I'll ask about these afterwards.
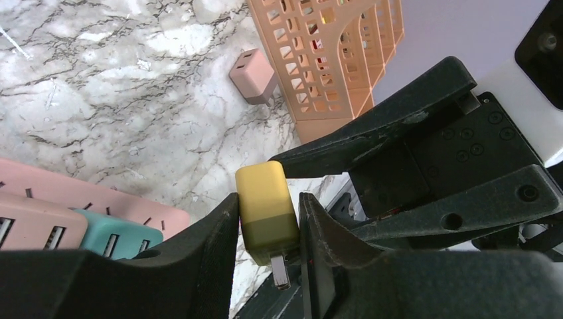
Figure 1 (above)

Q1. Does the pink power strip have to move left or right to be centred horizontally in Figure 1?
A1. right

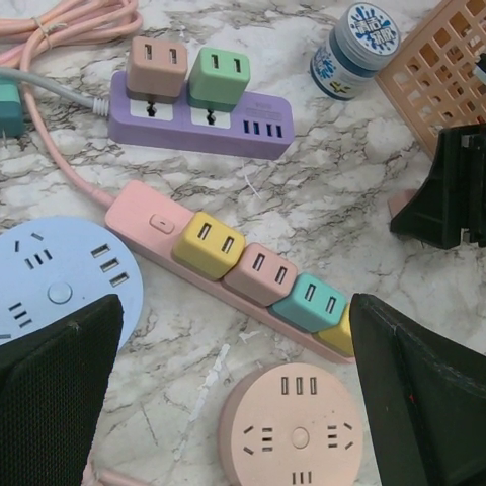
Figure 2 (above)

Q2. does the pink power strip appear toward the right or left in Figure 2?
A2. left

